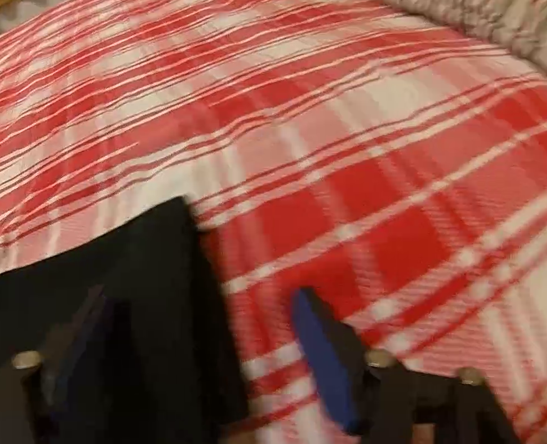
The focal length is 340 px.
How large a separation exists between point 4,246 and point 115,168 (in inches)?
4.26

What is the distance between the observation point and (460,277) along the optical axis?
0.121 m

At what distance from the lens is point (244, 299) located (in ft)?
0.454

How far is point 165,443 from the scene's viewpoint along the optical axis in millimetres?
98

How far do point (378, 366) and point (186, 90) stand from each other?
12.23 inches

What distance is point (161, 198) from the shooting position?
19.6 cm

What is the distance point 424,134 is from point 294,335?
0.451 feet

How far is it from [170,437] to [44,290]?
0.358ft

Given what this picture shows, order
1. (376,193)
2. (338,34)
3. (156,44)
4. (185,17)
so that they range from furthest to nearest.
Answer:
(185,17)
(156,44)
(338,34)
(376,193)

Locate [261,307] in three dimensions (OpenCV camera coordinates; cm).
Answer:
(-0.4, 3.4, 13.4)

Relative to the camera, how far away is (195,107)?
27.3cm

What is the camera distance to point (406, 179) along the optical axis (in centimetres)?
16.2

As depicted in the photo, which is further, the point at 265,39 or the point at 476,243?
the point at 265,39

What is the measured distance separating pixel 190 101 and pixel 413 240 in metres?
0.237

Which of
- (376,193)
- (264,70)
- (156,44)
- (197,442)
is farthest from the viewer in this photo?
(156,44)

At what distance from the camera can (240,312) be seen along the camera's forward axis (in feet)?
0.438

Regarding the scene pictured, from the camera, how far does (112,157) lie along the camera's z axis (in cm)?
24.7

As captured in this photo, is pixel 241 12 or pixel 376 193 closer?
pixel 376 193

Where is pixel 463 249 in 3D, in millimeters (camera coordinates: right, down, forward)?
(82, 12, 128)

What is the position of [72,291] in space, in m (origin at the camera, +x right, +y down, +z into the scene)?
(-0.100, 0.037, 0.149)

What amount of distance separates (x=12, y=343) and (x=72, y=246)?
74 mm

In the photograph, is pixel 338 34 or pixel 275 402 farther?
pixel 338 34

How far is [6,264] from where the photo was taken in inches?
7.34
